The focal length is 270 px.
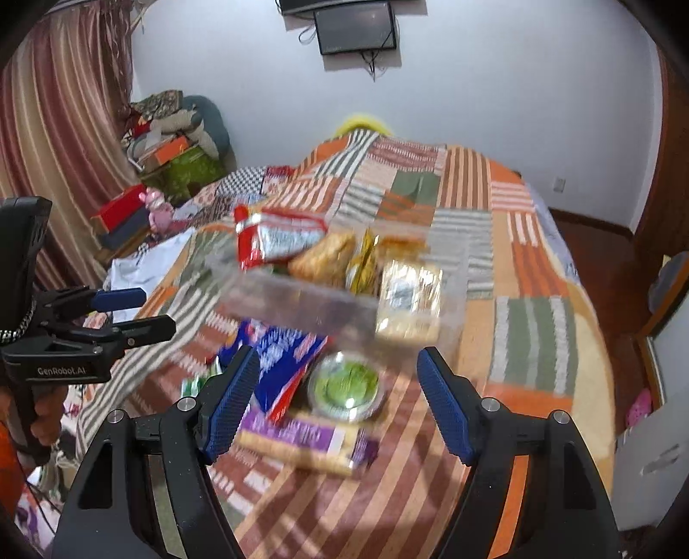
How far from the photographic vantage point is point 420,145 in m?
0.669

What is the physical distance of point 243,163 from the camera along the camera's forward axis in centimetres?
164.3

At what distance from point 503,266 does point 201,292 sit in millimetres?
446

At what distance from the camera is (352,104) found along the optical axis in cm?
123.1

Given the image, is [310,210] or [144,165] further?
[144,165]

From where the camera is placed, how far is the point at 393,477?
5.95 inches

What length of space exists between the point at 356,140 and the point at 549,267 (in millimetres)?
590

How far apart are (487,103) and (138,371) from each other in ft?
5.550

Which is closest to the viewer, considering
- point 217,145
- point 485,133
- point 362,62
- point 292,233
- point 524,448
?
point 524,448

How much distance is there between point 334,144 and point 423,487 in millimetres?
834

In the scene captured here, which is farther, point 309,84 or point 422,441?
point 309,84

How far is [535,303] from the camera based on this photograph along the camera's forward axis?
9.38 inches

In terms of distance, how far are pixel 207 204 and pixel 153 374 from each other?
972mm

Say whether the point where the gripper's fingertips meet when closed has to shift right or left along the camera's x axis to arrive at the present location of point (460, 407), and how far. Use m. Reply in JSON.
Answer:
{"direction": "right", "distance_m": 0.039}

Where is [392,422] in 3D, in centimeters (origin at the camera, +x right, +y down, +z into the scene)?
(4.5, 11.0, 19.1)

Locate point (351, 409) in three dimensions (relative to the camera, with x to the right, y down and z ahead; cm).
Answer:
(1.0, 8.8, 17.6)

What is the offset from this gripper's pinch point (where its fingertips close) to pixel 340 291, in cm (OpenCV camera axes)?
(0.2, -3.2, 7.3)

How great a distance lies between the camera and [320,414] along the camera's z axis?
0.179 m

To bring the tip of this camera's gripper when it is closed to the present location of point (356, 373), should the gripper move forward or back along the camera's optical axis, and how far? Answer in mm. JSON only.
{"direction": "forward", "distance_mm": 66}

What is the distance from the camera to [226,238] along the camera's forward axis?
0.409 m

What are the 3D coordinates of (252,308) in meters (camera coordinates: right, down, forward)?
(-0.088, 0.024, 0.269)

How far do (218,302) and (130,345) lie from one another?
20.5 centimetres

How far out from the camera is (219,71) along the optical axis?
3.801 feet

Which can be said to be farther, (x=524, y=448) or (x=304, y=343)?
(x=304, y=343)

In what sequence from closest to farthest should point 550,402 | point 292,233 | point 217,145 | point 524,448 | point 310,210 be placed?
point 524,448 < point 550,402 < point 292,233 < point 310,210 < point 217,145

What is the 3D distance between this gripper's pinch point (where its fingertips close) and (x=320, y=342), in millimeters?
105

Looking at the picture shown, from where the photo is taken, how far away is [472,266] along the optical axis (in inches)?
14.02
